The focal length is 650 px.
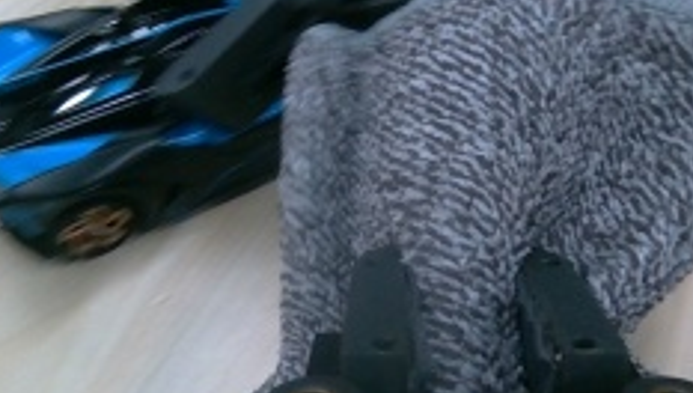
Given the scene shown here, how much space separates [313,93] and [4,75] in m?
0.11

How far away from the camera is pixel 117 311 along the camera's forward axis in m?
0.17

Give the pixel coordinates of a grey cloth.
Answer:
(539, 126)

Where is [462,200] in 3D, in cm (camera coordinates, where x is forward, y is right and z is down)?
(8.8, 1.6, 0.1)

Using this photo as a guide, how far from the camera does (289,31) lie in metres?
0.15

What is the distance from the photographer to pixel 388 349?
70 mm

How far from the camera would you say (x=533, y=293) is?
8.0 centimetres

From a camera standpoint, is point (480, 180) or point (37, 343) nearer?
point (480, 180)

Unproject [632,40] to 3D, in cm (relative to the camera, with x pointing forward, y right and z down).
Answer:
(9.6, 4.3, -2.3)

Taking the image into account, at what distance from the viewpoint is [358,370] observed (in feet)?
0.23

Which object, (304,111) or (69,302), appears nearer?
(304,111)

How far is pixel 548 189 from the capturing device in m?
0.09

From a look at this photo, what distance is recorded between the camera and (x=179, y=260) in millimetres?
177

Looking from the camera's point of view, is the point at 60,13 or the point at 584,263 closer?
the point at 584,263

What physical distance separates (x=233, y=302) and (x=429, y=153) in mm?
95

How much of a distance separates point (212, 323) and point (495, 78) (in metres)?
0.10

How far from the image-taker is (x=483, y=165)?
9.0cm

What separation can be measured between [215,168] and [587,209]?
0.356 ft
